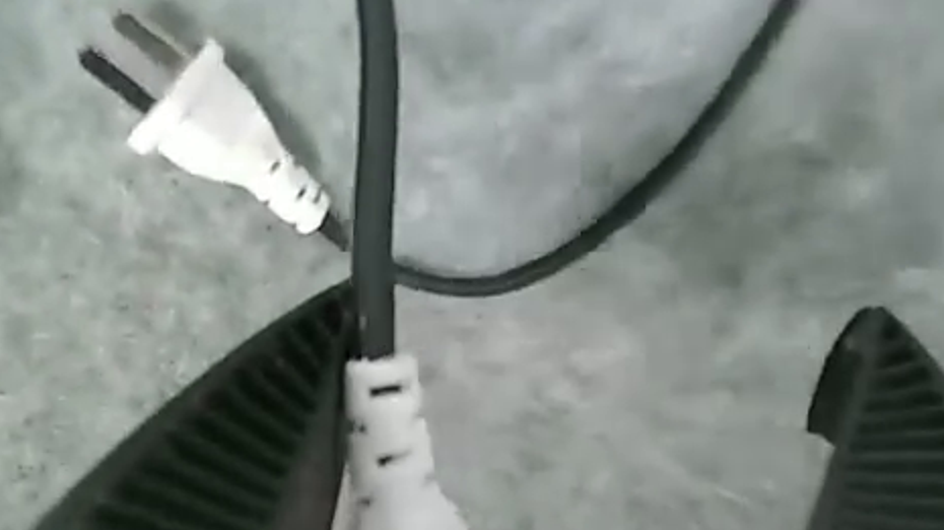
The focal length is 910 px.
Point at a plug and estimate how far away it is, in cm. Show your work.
Pixel: (204, 122)
Edge pixels: (168, 157), (253, 96)
Size in the image = √((253 − 168)² + (157 − 96)²) = 105 px
True size ≈ 1.9 cm
Distance = focal length × true size ÷ size in the image = 910 × 1.9 ÷ 105 = 16.5 cm
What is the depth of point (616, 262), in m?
0.193
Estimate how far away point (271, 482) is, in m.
0.091
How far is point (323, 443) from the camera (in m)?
0.103
